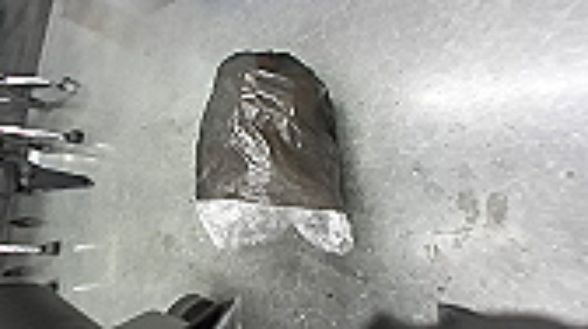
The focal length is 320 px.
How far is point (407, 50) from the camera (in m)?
0.594
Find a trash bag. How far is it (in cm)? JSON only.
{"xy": [267, 159], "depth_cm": 49.2}
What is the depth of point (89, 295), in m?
1.179
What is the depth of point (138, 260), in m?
1.016
